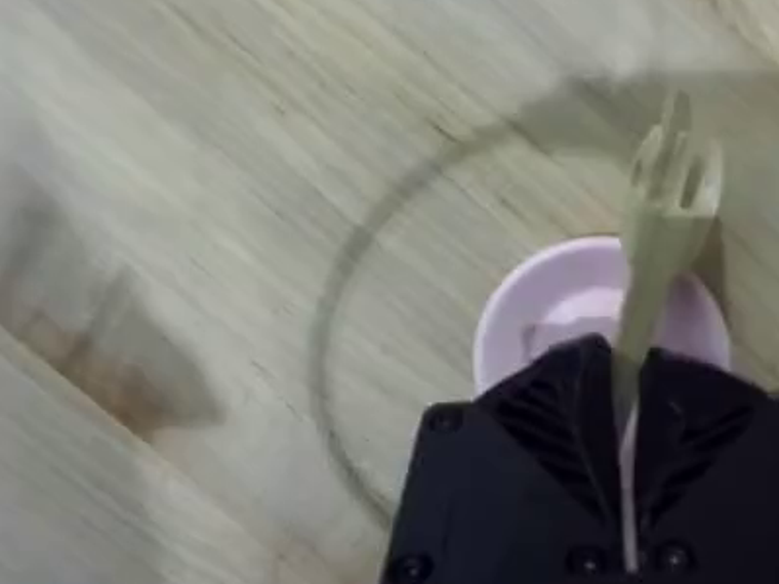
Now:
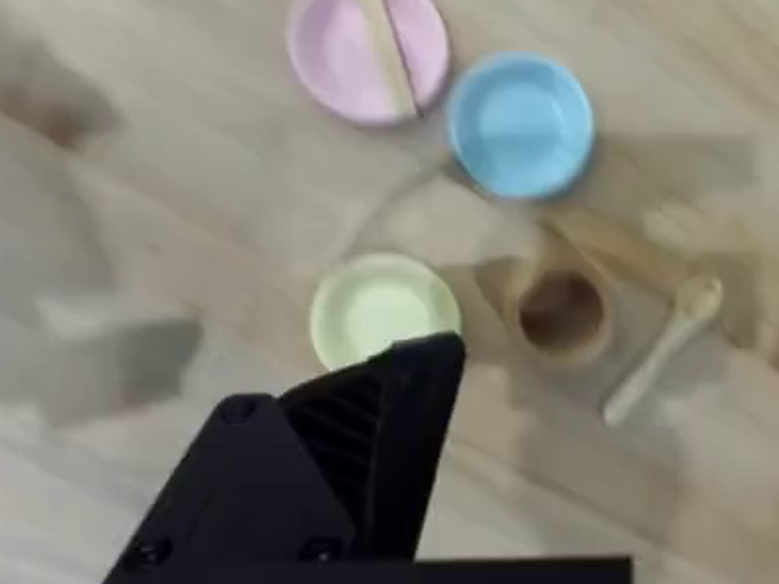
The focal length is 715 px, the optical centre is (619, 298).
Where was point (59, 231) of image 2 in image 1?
[108, 541]
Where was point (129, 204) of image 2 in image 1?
[207, 523]
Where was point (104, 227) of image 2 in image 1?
[167, 548]
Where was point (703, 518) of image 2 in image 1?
out of view
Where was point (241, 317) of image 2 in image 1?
out of view
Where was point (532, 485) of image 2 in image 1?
out of view
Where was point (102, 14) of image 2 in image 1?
[218, 253]
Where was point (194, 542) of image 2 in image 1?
on the gripper
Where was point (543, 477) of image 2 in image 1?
out of view
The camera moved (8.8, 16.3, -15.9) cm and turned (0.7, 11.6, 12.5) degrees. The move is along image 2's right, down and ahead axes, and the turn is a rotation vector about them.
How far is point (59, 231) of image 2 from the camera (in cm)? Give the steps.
Match in image 1: (108, 541)
Lens distortion: small
With the camera's turn undone = (108, 541) rotated by (-0.7, -11.6, -12.5) degrees = (-69, 740)
Disparity in y = 740 − 231 = 509 px
Pixels from centre = 740 − 298 = 442 px
Depth = (focal length × move down − pixels from centre × move ahead) / disparity = (715 × 16.3 − 442 × (-15.9)) / 509 = (11654.5 − (-7027.8)) / 509 = 18682.3 / 509 = 36.7 cm
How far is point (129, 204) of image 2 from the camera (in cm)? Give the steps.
Match in image 1: (207, 523)
Lens distortion: small
With the camera's turn undone = (207, 523) rotated by (-0.7, -11.6, -12.5) degrees = (57, 681)
Disparity in y = 681 − 204 = 477 px
Pixels from centre = 681 − 298 = 383 px
Depth = (focal length × move down − pixels from centre × move ahead) / disparity = (715 × 16.3 − 383 × (-15.9)) / 477 = (11654.5 − (-6089.7)) / 477 = 17744.2 / 477 = 37.2 cm
